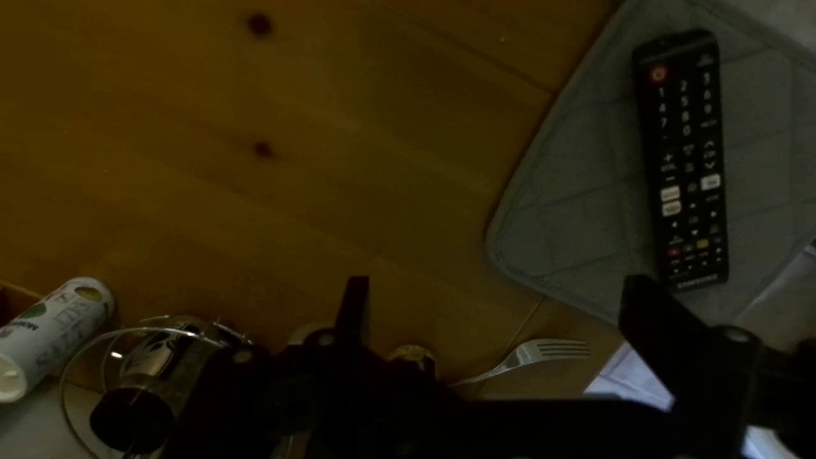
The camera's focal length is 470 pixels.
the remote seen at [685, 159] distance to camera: 27.2 cm.
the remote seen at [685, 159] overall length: 16.0 cm.
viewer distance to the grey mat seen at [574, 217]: 31.8 cm.
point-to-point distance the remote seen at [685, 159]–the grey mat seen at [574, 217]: 7.4 cm.
